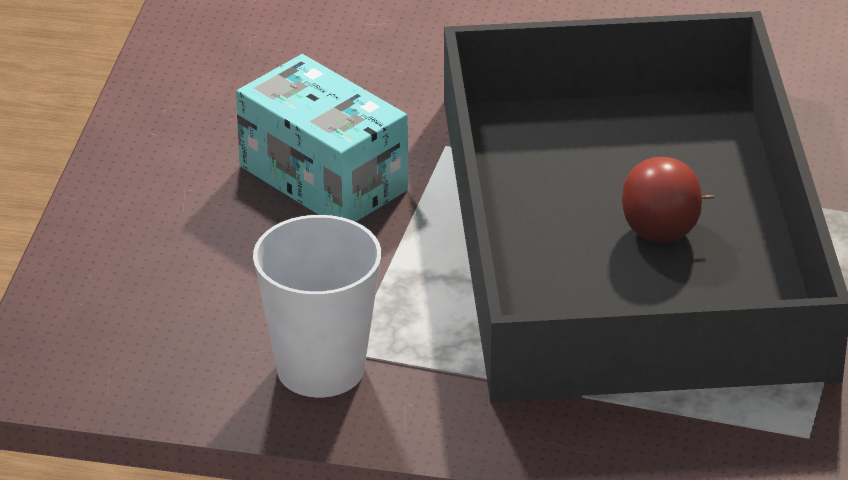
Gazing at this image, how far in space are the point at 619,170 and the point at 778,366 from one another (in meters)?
0.281

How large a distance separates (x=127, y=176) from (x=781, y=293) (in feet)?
1.745

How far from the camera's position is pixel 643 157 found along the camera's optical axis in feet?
7.954

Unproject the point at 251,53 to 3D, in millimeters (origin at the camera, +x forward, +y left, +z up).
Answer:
(2548, 146, 158)

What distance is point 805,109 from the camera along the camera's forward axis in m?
2.481

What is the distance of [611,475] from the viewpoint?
213.1 cm

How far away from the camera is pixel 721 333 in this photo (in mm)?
2170

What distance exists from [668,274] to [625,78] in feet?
0.784

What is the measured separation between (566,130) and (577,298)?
21.7 cm

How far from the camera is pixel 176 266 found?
7.609 ft

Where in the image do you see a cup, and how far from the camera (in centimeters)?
(318, 300), 212.2 centimeters

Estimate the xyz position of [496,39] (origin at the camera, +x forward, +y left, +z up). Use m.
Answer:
(2.447, -0.059, 0.163)

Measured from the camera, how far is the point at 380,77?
2.519m

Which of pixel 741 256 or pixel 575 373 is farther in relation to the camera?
pixel 741 256

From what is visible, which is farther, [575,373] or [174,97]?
[174,97]

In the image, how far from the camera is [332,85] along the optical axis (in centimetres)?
237.9

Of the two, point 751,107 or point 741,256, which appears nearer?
point 741,256

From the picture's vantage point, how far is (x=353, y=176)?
7.655 feet
